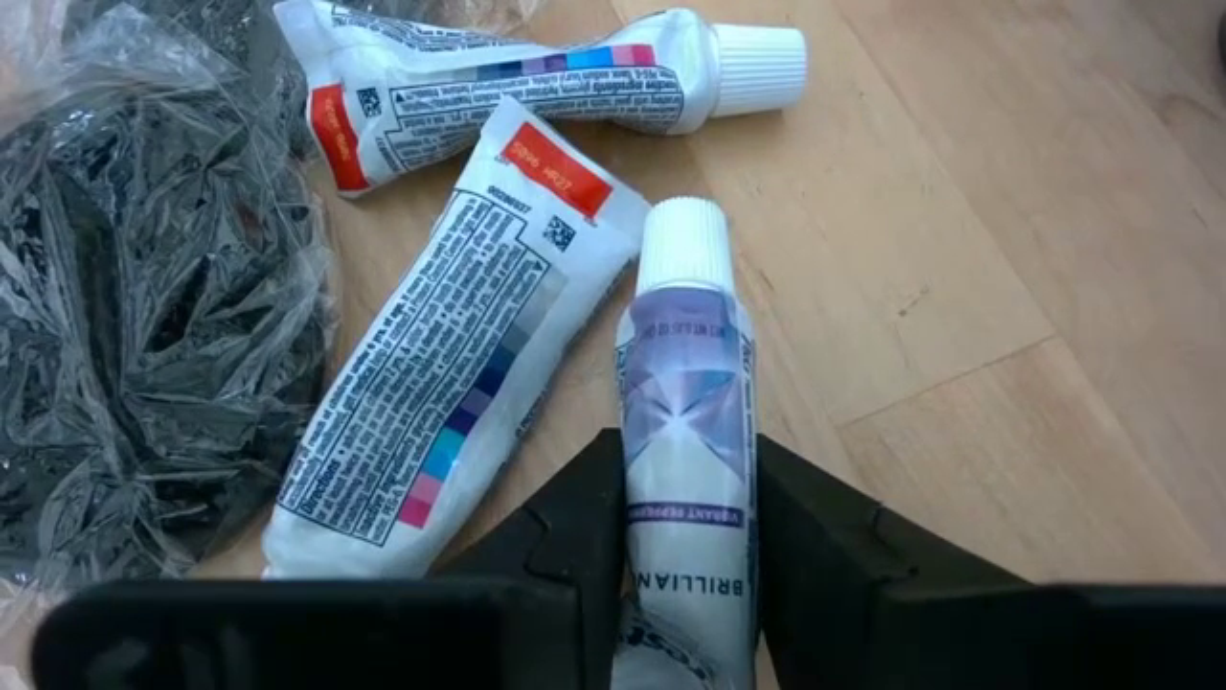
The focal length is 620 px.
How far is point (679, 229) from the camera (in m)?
0.103
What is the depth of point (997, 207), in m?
0.122
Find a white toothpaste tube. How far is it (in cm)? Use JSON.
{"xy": [410, 79], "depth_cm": 11.0}
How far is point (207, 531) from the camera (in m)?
0.100
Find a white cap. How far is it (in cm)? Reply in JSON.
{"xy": [763, 56], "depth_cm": 11.6}
